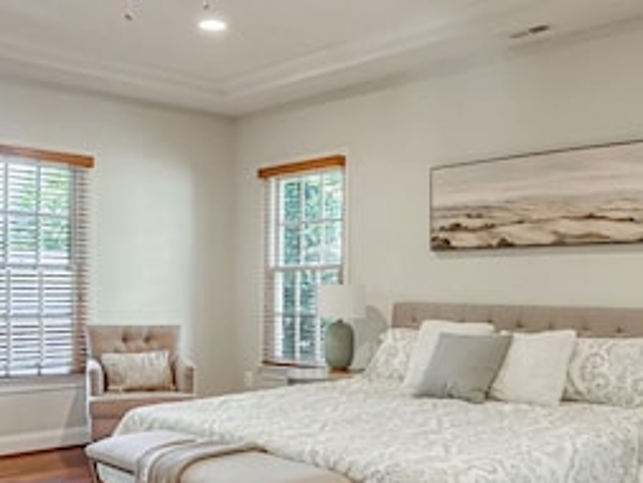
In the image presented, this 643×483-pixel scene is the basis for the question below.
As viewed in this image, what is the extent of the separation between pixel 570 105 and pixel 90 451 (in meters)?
3.26

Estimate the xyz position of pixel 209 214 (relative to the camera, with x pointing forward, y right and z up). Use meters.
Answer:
(6.72, -0.95, 0.21)

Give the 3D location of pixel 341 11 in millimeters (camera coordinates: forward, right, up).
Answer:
(4513, 124, 1299)

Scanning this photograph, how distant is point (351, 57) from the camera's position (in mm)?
5177

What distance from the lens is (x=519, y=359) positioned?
13.0 feet

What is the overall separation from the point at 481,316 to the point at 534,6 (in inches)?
72.5

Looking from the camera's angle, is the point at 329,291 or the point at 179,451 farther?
the point at 329,291

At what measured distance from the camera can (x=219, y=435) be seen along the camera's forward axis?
10.5 feet

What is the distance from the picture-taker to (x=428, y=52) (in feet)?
16.2

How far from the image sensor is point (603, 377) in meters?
3.84

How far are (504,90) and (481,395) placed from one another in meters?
2.06

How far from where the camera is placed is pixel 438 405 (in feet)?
12.4

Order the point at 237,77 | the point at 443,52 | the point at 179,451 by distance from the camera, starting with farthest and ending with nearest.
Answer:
the point at 237,77 → the point at 443,52 → the point at 179,451

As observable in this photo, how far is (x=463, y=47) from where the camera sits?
15.7 feet

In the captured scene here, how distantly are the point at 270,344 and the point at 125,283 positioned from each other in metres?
1.28

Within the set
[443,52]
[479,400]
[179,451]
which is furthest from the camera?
[443,52]

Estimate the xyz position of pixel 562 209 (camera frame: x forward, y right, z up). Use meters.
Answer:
(4.53, 1.43, 0.18)

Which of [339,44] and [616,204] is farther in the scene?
[339,44]

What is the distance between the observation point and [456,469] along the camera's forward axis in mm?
2500

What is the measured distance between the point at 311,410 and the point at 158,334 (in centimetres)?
249

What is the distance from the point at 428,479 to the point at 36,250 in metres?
4.13

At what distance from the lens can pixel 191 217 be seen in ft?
21.7

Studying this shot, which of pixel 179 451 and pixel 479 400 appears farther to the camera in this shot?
pixel 479 400
